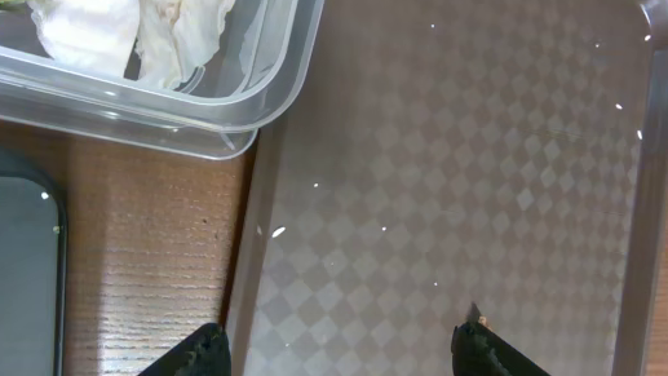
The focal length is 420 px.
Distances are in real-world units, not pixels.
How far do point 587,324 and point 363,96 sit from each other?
0.228 m

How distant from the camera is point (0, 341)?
6.34 inches

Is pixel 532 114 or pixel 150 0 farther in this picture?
pixel 532 114

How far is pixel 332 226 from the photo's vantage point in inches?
8.49

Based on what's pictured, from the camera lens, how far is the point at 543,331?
0.897 ft

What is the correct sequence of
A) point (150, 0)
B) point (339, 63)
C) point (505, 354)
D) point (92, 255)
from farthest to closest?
point (339, 63)
point (92, 255)
point (150, 0)
point (505, 354)

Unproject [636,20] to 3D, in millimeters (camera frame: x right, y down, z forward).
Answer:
(225, -125, 310)

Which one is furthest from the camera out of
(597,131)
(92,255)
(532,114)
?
(597,131)

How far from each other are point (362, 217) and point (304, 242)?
0.034 m

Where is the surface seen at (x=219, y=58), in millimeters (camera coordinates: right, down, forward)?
(-51, -57, 188)

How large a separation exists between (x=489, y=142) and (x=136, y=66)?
7.70 inches

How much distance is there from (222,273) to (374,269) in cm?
7.9

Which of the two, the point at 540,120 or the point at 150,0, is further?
the point at 540,120

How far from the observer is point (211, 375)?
0.282 ft

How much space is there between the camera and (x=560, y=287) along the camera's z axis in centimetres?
28.0

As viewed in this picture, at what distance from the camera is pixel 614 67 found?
30.1 centimetres

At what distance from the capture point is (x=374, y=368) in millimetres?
225

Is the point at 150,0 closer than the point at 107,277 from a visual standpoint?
Yes

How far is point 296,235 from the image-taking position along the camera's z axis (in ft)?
0.683

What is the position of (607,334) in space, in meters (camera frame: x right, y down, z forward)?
(0.199, 0.106, 0.298)

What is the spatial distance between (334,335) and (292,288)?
35 mm

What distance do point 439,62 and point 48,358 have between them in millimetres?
237

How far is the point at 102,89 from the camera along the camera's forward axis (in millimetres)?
91
